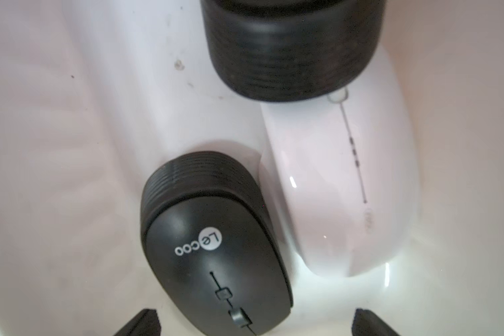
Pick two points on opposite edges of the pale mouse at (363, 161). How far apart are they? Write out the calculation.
Physical size ~ 5.6 cm
Endpoints: (280, 184), (415, 148)
Size in pixels = sqrt((415 - 280)**2 + (184 - 148)**2) = 140 px
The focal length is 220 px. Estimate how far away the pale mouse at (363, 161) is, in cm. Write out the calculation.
Distance = focal length * physical size / size in pixels = 220 * 5.6 / 140 = 8.8 cm
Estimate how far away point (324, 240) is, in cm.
9.3
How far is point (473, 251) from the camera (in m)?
0.08
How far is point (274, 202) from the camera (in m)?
0.11
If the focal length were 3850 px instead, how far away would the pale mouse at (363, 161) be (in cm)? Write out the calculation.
Distance = focal length * physical size / size in pixels = 3850 * 5.6 / 140 = 154.0 cm
